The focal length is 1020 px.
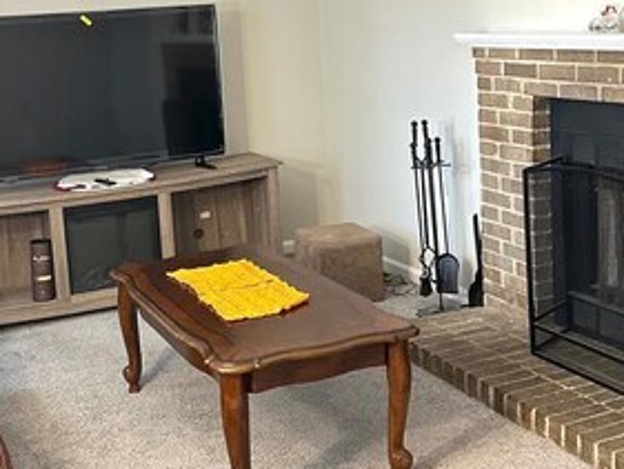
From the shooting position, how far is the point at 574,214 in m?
3.86

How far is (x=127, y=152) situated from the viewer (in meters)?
4.93

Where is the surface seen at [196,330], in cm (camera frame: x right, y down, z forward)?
(-34, 27, 297)

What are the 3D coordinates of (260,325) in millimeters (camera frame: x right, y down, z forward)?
(-150, 261, 2989)

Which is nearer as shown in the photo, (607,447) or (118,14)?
(607,447)

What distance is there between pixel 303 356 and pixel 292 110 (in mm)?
2950

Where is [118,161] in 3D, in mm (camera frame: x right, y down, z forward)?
(-941, -357, 4912)

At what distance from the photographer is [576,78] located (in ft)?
11.9

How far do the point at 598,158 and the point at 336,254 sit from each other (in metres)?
1.32

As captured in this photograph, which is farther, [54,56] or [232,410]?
[54,56]

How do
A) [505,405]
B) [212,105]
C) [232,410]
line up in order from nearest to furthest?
[232,410] < [505,405] < [212,105]

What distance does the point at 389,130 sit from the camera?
5035 mm

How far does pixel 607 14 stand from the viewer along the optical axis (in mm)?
3555

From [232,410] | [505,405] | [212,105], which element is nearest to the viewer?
[232,410]

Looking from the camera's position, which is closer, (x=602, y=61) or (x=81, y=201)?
(x=602, y=61)

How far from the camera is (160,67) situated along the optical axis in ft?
16.1

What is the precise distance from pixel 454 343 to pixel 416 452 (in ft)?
2.47

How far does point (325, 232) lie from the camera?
4.80 metres

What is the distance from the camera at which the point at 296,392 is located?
3.73m

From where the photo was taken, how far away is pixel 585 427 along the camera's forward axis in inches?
125

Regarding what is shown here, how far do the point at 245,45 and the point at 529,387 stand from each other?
2.65 metres

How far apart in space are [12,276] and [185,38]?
4.69 feet

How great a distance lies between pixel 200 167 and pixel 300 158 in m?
0.78
